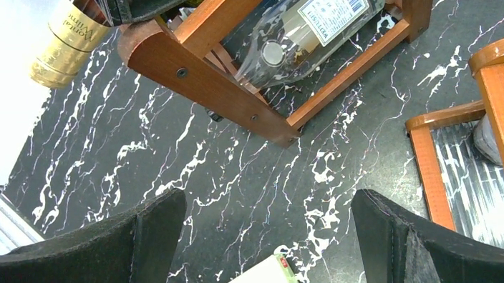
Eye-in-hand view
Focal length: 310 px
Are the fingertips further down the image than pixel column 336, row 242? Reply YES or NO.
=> NO.
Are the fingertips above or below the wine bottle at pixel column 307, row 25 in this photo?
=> Below.
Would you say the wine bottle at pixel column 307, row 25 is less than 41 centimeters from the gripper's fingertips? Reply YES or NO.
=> YES.
